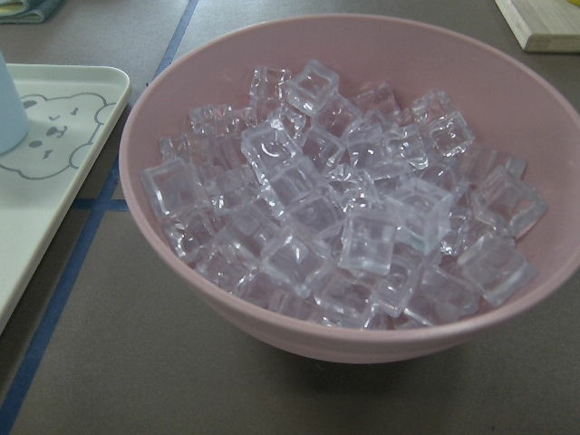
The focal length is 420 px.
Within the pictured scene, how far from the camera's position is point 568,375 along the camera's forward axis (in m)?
0.207

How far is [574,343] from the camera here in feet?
0.713

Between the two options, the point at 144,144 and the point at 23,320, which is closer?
the point at 144,144

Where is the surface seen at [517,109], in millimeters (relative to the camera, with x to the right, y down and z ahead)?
(115, -56, 213)

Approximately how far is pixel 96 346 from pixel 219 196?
0.105m

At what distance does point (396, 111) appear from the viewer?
25.7cm

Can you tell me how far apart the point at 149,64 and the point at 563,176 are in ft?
1.150

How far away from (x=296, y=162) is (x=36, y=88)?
0.945 feet

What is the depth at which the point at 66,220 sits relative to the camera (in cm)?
27.3

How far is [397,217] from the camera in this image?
18.5cm

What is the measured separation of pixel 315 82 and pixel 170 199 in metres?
0.121

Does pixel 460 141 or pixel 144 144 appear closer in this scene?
pixel 144 144

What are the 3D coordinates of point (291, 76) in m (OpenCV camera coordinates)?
(0.001, -0.087, 0.256)

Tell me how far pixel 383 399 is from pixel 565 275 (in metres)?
0.104

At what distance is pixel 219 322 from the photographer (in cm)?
22.7

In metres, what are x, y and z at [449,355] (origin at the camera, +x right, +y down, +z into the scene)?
(0.081, 0.069, 0.214)

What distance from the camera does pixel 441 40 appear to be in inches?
9.17

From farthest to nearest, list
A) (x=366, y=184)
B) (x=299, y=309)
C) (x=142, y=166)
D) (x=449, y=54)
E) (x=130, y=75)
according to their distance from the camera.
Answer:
(x=130, y=75) → (x=449, y=54) → (x=366, y=184) → (x=142, y=166) → (x=299, y=309)

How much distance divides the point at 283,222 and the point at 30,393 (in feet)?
0.489

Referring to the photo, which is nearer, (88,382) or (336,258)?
(336,258)

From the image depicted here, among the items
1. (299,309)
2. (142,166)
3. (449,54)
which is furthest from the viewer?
(449,54)

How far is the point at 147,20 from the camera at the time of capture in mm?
450

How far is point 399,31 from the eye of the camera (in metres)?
0.241
